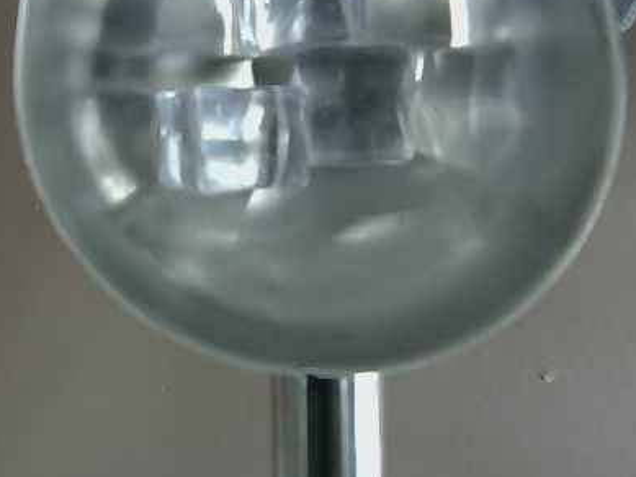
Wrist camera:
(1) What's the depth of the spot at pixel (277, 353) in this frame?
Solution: 160 mm
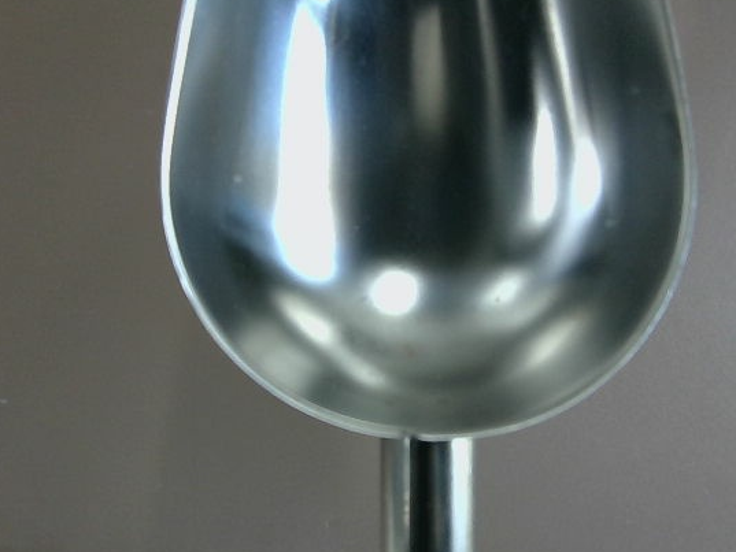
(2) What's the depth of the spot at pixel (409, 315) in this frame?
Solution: 142 mm
